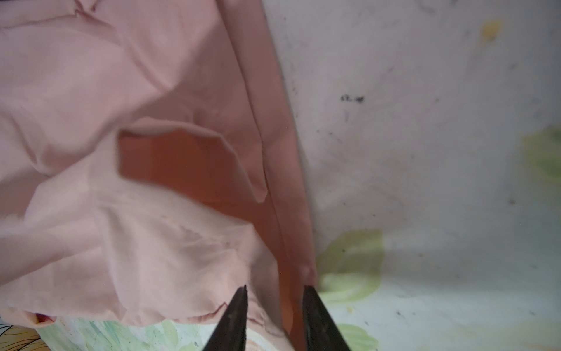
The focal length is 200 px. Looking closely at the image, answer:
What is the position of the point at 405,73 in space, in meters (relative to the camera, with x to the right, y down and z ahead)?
(0.044, -0.035, 0.067)

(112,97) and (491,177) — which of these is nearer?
(491,177)

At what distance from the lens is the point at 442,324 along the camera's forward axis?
91 mm

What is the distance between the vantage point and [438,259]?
0.082 meters

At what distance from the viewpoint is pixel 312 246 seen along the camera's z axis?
10.2cm

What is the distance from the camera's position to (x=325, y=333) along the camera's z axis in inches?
2.54

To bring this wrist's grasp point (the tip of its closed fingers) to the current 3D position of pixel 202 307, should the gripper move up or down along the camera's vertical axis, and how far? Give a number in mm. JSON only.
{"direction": "down", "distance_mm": 24}

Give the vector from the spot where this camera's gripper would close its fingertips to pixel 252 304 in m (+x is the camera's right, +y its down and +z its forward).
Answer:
(-0.011, 0.009, 0.009)

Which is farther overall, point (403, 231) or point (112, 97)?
point (112, 97)

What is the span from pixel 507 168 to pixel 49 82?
0.751 feet

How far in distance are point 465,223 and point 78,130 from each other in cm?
21.0

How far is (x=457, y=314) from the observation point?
0.086m

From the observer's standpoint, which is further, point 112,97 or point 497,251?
point 112,97

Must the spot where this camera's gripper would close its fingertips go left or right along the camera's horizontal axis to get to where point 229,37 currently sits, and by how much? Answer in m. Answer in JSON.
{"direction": "left", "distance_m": 0.018}

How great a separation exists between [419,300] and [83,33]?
8.10 inches

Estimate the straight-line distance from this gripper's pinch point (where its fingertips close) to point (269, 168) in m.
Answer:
0.058

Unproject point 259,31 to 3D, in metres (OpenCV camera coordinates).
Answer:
(-0.006, -0.057, 0.078)

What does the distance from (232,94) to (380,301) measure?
0.386ft

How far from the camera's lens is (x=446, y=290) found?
0.085m

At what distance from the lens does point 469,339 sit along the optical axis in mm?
88

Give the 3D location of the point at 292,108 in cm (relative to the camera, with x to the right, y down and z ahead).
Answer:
(0.7, -3.1, 8.4)

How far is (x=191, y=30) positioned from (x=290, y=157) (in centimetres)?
6.4

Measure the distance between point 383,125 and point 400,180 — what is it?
2.1 centimetres

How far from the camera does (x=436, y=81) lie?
2.54 inches

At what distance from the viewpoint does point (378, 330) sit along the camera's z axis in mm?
105
